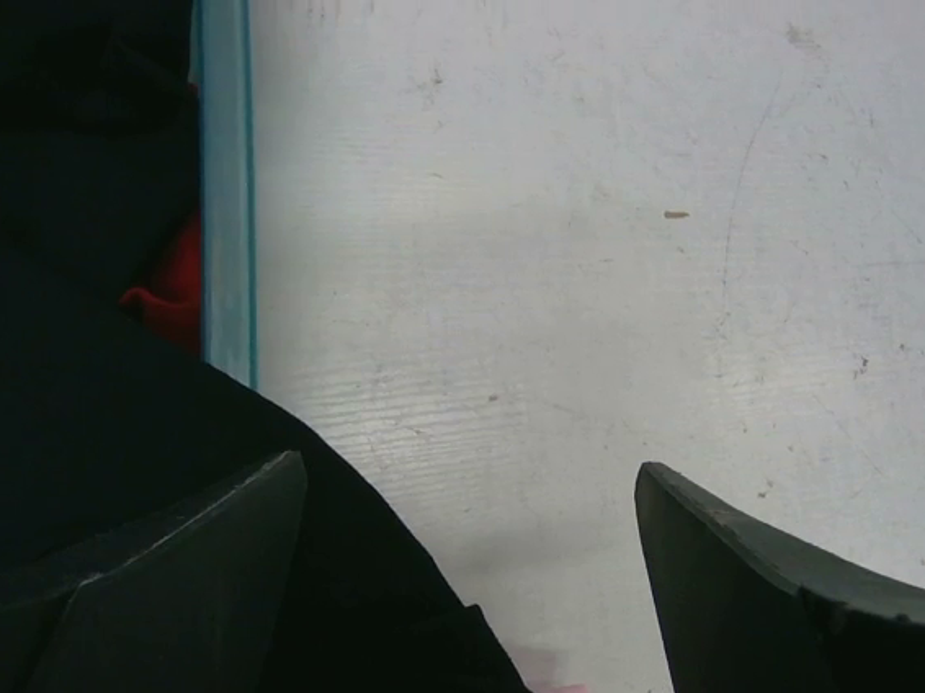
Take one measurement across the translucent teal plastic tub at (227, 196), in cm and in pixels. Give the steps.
Real size ≈ 1.4 cm
Opposite edges: (201, 195), (254, 193)
Apparent size = √((254 - 201)² + (195 - 193)²) = 53 px
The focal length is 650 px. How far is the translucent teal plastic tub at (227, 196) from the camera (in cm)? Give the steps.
Distance = focal length × real size / apparent size = 650 × 1.4 / 53 = 17.2 cm
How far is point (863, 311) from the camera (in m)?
0.307
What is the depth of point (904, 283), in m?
0.314
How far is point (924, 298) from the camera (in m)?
0.314
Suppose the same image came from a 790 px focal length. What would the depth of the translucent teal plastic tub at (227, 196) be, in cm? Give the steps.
Distance = focal length × real size / apparent size = 790 × 1.4 / 53 = 20.9 cm
